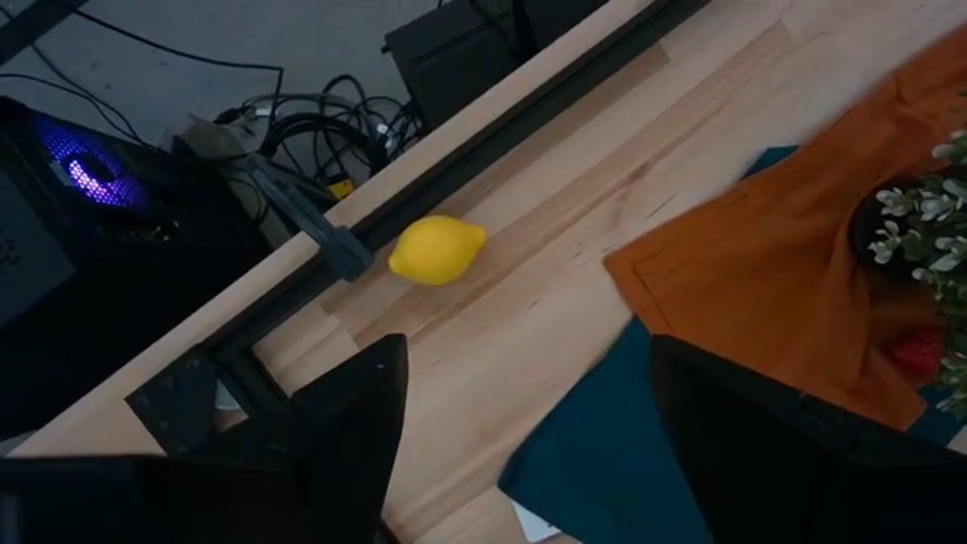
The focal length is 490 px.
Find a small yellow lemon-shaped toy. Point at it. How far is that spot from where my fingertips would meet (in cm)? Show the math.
Where the fingertips would meet: pixel (532, 362), depth: about 11.0 cm
Small yellow lemon-shaped toy: pixel (441, 242), depth: about 29.9 cm
Ahead = object depth - fingertip depth = 29.9 - 11.0 = 18.9 cm
Right of the fingertips: about -3.8 cm
Down from the fingertips: about -4.0 cm
Distance = sqrt(ahead^2 + right^2 + down^2) = sqrt(18.9^2 + (-3.8)^2 + (-4.0)^2) = 19.7 cm
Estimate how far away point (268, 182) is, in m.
0.284
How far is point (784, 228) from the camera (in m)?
0.329
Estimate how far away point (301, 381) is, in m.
0.334
